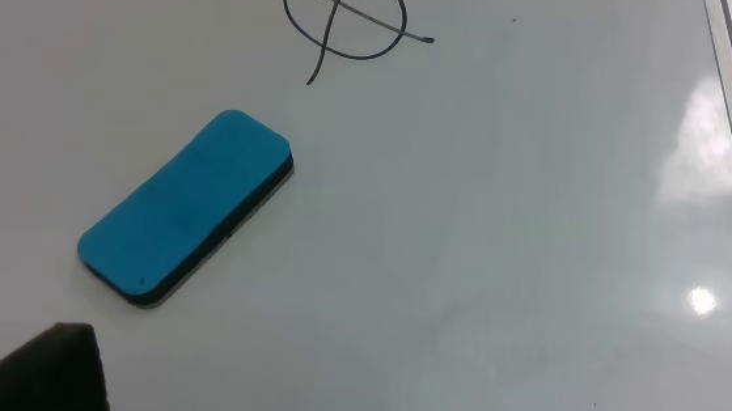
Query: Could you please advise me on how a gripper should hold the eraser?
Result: Grip it gently across its narrower sides.
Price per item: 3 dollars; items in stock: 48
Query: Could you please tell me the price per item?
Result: 3 dollars
Query: Exceeds 9.8 cm in width: the eraser at [185, 206]? Return JSON.
Result: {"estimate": false}
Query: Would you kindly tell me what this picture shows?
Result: It shows a blue eraser on a shiny whiteboard-like surface, with a dark looping line near the top edge.
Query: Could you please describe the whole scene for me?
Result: A blue whiteboard eraser with a dark underside sits against a smooth, pale, glossy surface. Part of a looping dark line is visible at the top, and bright reflections shine on the right. A black object, likely part of the gripper, pokes in at the lower left corner.
